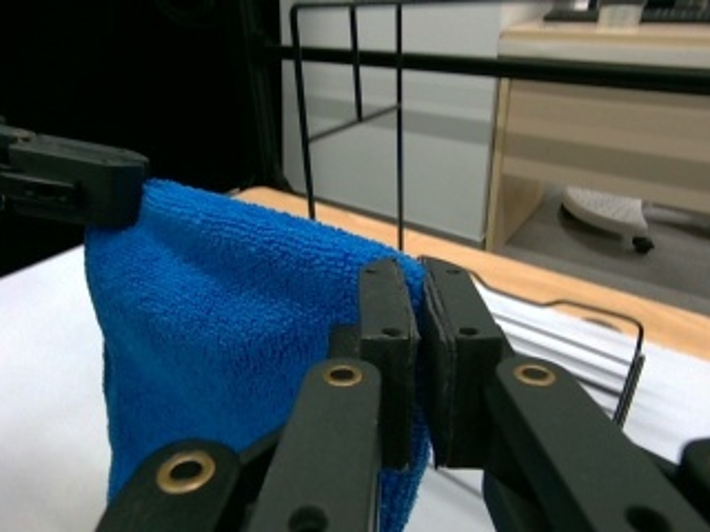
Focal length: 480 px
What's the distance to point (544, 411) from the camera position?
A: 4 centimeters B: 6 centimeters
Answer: B
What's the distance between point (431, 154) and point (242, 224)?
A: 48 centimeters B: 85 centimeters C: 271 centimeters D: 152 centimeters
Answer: D
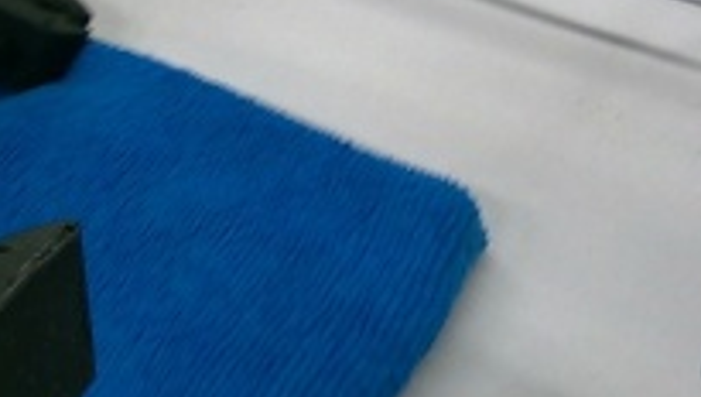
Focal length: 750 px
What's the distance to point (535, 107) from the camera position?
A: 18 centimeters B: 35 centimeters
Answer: A
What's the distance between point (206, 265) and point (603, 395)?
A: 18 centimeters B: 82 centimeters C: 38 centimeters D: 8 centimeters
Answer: D
